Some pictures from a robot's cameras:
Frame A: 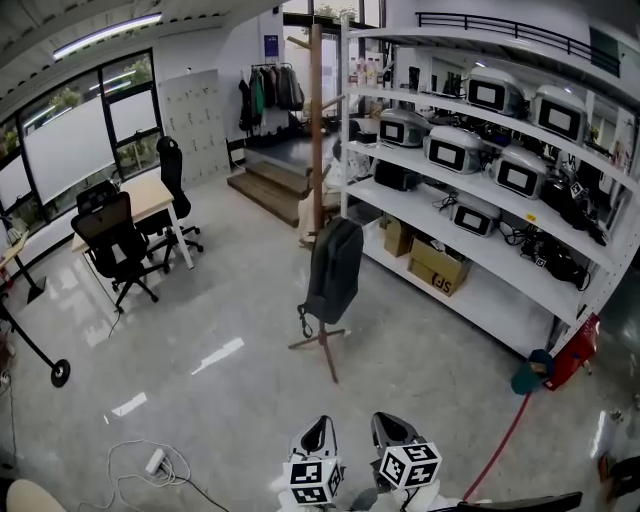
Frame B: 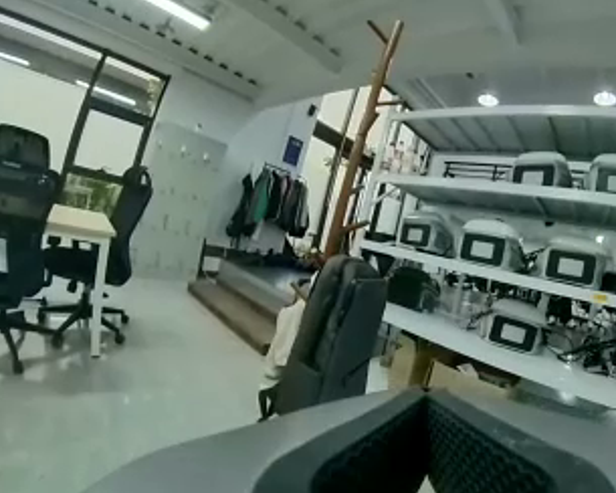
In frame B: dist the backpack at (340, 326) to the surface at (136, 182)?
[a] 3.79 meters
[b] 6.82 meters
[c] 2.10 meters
[c] 2.10 meters

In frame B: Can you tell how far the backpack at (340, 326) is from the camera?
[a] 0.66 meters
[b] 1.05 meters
[a] 0.66 meters

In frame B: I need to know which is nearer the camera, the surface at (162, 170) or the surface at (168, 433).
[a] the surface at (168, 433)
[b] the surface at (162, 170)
[a] the surface at (168, 433)

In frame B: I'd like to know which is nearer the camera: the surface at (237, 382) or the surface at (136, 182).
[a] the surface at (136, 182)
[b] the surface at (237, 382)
[b] the surface at (237, 382)

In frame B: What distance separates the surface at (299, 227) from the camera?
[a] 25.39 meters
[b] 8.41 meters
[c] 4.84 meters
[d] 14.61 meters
[c] 4.84 meters

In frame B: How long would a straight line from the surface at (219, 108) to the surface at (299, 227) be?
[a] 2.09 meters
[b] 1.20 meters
[a] 2.09 meters

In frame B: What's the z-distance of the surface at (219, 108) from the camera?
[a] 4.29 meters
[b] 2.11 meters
[a] 4.29 meters

